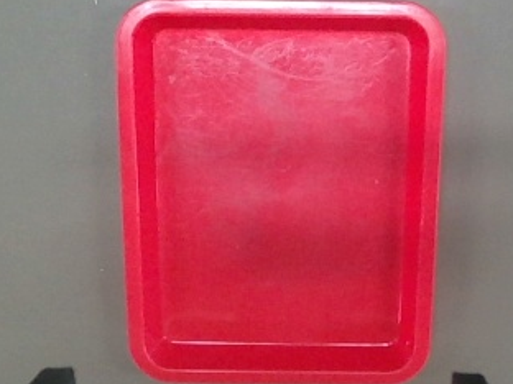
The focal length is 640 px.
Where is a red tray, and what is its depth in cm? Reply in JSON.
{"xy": [283, 120], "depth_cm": 54.7}
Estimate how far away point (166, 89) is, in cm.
54.3
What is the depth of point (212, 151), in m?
0.553
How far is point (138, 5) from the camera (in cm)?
50.6
